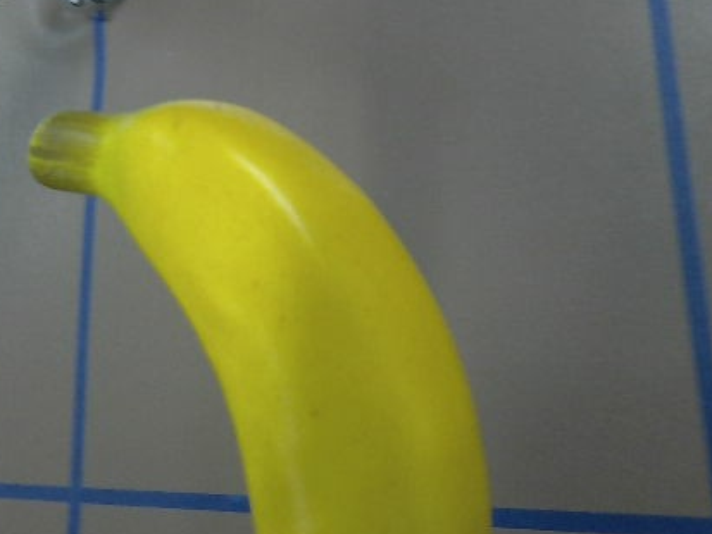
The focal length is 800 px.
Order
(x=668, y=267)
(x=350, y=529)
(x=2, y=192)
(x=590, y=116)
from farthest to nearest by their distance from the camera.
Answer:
(x=2, y=192) > (x=590, y=116) > (x=668, y=267) > (x=350, y=529)

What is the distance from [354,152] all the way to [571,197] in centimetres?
13.7

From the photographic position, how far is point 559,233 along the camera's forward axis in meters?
0.449

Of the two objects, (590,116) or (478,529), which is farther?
(590,116)

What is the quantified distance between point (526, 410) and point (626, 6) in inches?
9.30

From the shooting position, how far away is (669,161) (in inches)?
17.12

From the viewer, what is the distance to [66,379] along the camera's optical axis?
0.558 meters

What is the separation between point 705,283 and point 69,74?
475mm

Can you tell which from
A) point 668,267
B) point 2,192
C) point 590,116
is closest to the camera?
point 668,267

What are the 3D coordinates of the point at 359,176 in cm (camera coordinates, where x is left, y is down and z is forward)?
(-0.2, -5.7, 50.1)

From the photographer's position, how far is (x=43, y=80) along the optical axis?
619 millimetres

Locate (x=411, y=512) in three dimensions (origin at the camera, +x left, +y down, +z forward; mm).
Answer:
(-8, 37, 124)

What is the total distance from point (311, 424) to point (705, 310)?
0.345 meters

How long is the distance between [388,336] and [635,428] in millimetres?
330

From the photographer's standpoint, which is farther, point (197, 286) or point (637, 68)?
point (637, 68)

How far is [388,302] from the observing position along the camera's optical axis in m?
0.129

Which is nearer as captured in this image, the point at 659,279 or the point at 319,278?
the point at 319,278

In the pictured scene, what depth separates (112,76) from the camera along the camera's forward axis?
59.2 centimetres

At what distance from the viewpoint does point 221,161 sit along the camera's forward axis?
0.440 ft

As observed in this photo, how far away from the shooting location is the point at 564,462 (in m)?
0.428

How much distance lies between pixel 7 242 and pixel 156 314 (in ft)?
0.514

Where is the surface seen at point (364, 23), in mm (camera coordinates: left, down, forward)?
(-6, -162, 519)

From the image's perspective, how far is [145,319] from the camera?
21.29 inches
